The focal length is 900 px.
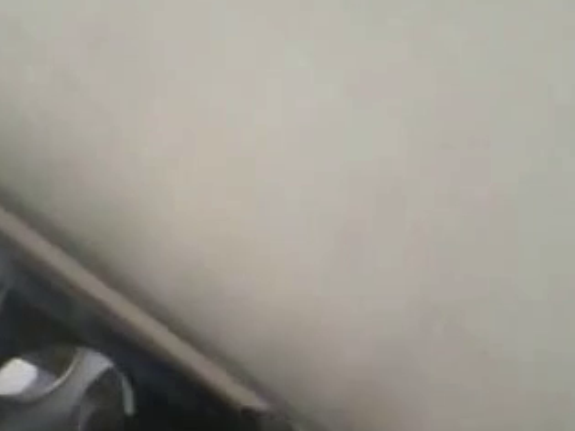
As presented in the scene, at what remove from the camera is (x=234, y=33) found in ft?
0.682

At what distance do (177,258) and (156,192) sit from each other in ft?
0.055

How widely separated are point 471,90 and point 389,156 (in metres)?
0.028

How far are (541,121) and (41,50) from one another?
13.1 centimetres

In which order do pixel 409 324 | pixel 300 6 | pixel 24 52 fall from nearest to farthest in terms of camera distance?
1. pixel 24 52
2. pixel 300 6
3. pixel 409 324

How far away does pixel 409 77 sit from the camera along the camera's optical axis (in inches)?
8.97

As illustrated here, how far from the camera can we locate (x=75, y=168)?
19.8 centimetres

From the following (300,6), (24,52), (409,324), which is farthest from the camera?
(409,324)

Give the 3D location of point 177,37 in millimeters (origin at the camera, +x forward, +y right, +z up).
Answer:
(203, -25, 40)

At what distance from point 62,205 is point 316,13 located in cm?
7.5

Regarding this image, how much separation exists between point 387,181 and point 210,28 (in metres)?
0.060

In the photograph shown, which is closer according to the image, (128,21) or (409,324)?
(128,21)

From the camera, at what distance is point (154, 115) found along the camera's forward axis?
0.667 ft

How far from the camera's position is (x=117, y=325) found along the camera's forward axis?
12.1cm

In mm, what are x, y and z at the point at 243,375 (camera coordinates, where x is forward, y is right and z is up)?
(223, -11, -40)

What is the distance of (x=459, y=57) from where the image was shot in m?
0.233

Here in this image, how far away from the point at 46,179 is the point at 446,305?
0.364ft

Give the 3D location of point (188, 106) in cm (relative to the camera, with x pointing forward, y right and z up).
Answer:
(20.6, -2.3, 2.5)

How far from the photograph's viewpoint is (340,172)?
224 mm

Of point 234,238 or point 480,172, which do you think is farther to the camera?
point 480,172

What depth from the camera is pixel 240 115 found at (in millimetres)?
211

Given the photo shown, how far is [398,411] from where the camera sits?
0.243 meters

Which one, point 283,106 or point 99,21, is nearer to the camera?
point 99,21
